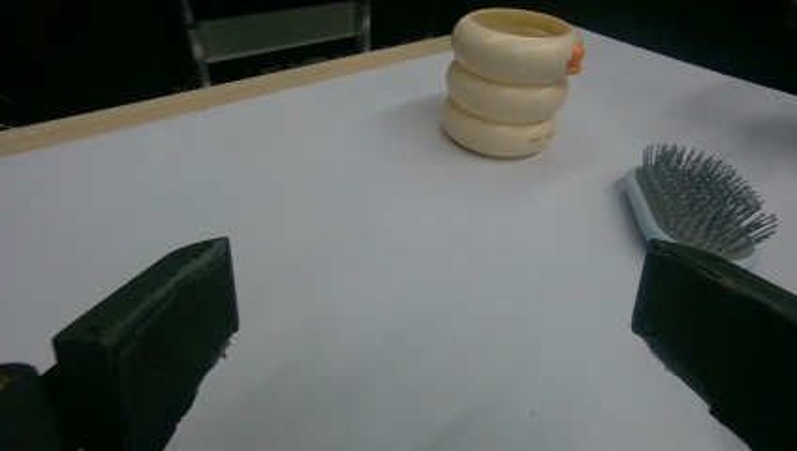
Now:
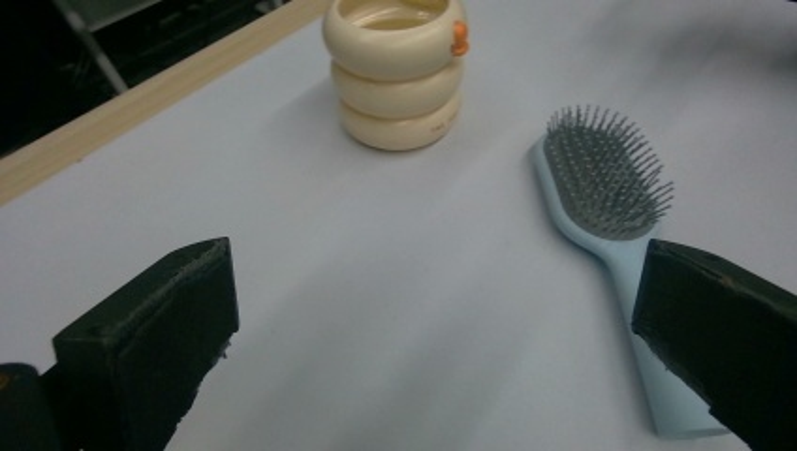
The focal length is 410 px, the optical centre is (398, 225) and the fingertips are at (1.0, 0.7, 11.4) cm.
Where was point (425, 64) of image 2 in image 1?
[540, 73]
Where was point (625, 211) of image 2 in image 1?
[721, 232]
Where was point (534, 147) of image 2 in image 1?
[625, 176]
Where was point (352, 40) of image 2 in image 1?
[480, 40]
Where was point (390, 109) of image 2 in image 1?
[496, 111]
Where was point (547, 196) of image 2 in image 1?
[637, 215]
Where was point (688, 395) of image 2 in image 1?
out of view
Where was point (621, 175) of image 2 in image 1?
[718, 202]
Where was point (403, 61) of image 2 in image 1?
[522, 65]
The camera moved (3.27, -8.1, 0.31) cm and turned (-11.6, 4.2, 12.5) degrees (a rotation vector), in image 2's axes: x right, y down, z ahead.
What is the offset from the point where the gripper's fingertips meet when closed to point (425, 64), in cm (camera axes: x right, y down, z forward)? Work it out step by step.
Match in image 1: (540, 73)
Lens distortion: small
Without the rotation = (540, 73) rotated by (11.6, -4.2, -12.5) degrees = (472, -53)
Parallax in y = -53 − 64 = -117 px
Pixels from centre = -53 − 225 = -278 px
Depth = (focal length × move down − pixels from centre × move ahead) / parallax = (410 × (-8.1) − (-278) × 0.31) / (-117) = (-3321 − (-86.18)) / (-117) = -3234.82 / (-117) = 27.6 cm
Right of the camera = (x − centre x) × depth / focal length = (425 − 398) × 27.6 / 410 = 1.8 cm
Down from the camera = (y − centre y) × depth / focal length = (64 − 225) × 27.6 / 410 = -10.8 cm
Offset = (right, down, depth) − fingertips = (1.8, -10.8, 27.6) − (1.0, 0.7, 11.4) = (0.8, -11.5, 16.2) cm
Between the fingers? no
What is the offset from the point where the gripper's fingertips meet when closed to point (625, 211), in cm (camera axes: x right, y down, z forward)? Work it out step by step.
Match in image 1: (721, 232)
Lens distortion: small
Without the rotation = (721, 232) rotated by (11.6, -4.2, -12.5) degrees = (670, 84)
Parallax in y = 84 − 211 = -127 px
Pixels from centre = 84 − 225 = -141 px
Depth = (focal length × move down − pixels from centre × move ahead) / parallax = (410 × (-8.1) − (-141) × 0.31) / (-127) = (-3321 − (-43.71)) / (-127) = -3277.29 / (-127) = 25.8 cm
Right of the camera = (x − centre x) × depth / focal length = (625 − 398) × 25.8 / 410 = 14.3 cm
Down from the camera = (y − centre y) × depth / focal length = (211 − 225) × 25.8 / 410 = -0.9 cm
Offset = (right, down, depth) − fingertips = (14.3, -0.9, 25.8) − (1.0, 0.7, 11.4) = (13.3, -1.6, 14.4) cm
Between the fingers? no
